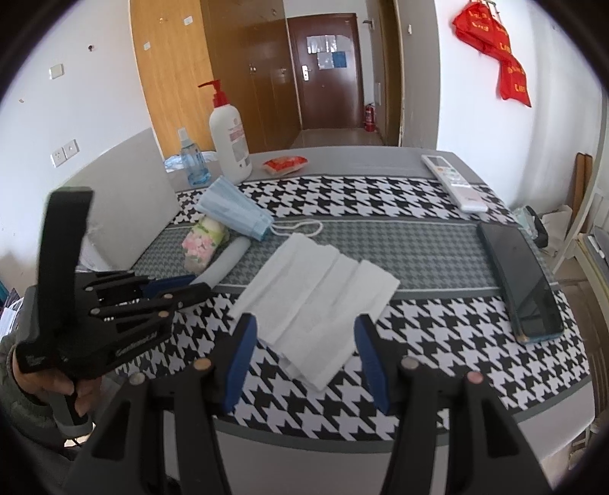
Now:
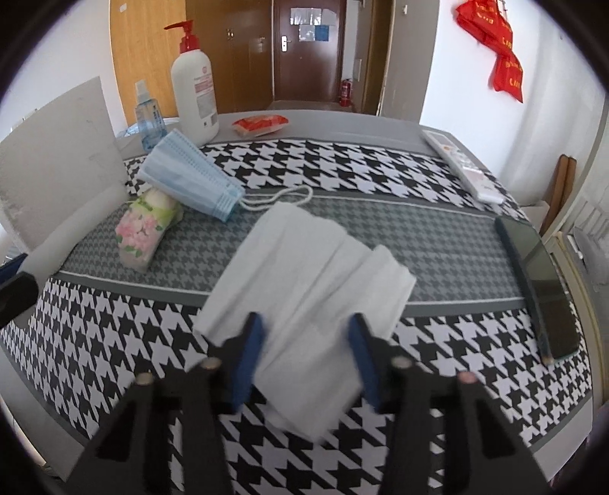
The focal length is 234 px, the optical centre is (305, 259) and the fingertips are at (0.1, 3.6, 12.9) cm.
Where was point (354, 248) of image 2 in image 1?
[345, 263]
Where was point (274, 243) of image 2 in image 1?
[287, 262]
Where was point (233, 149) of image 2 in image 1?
[264, 186]
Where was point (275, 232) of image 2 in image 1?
[288, 255]
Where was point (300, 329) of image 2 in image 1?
[305, 318]
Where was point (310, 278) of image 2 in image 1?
[312, 285]
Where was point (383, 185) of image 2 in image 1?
[379, 208]
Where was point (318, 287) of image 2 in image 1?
[317, 291]
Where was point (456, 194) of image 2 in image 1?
[444, 208]
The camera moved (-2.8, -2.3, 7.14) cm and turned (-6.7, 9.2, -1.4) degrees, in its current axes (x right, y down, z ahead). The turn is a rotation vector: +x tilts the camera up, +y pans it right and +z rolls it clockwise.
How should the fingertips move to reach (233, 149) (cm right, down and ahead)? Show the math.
Match in image 1: (264, 186)
Lens distortion: too large to triangulate
Estimated depth ≈ 26.8 cm
Right of the camera ≈ -9.2 cm
Down from the camera ≈ -14.1 cm
From the fingertips = (right, down, depth) - fingertips = (-9.2, -14.1, 26.8) - (0.1, 3.6, 12.9) = (-9.3, -17.7, 13.9) cm
Would the fingertips close on that exact spot? no
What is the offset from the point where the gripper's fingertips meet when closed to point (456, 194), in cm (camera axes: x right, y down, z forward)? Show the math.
Match in image 1: (444, 208)
Lens distortion: too large to triangulate
Estimated depth ≈ 22.3 cm
Right of the camera ≈ 17.7 cm
Down from the camera ≈ -7.6 cm
From the fingertips = (right, down, depth) - fingertips = (17.7, -7.6, 22.3) - (0.1, 3.6, 12.9) = (17.6, -11.2, 9.4) cm
Would the fingertips close on that exact spot? no
